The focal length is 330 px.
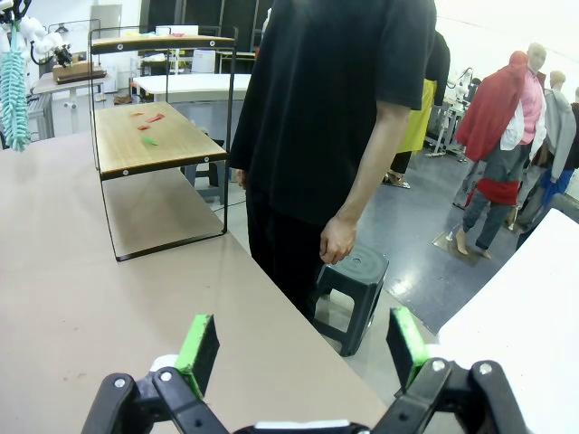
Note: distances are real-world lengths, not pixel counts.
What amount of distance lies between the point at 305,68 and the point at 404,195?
105.09 inches

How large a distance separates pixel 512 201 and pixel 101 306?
2422 millimetres

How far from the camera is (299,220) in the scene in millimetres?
751

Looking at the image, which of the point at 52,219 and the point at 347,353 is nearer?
the point at 52,219

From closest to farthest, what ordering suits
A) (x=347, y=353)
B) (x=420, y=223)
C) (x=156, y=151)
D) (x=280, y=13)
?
1. (x=156, y=151)
2. (x=280, y=13)
3. (x=347, y=353)
4. (x=420, y=223)

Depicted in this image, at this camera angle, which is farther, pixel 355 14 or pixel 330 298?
pixel 330 298

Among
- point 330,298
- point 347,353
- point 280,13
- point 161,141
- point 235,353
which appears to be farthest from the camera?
point 330,298

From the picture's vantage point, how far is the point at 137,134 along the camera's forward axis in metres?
0.55

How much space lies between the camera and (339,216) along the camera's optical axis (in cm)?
61.9

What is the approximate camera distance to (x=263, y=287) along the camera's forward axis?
1.640 ft

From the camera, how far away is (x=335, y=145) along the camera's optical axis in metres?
0.63

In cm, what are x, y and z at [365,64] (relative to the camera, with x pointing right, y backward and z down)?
(13.9, -53.9, -29.9)

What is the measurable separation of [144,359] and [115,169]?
0.866ft

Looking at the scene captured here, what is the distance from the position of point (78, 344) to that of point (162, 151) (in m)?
0.32

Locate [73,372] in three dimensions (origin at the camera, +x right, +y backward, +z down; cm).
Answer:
(-26.7, -31.1, 18.1)

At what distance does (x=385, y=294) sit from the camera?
1.80 meters

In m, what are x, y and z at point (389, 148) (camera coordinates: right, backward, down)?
(0.183, -0.566, -0.143)

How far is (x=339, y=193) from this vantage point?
2.216 feet

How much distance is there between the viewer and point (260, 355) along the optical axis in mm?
393

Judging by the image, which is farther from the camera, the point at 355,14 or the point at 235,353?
the point at 355,14

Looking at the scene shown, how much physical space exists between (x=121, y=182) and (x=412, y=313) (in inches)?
62.72

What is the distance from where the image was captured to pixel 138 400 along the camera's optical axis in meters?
0.08

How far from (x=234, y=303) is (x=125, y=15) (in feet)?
21.92
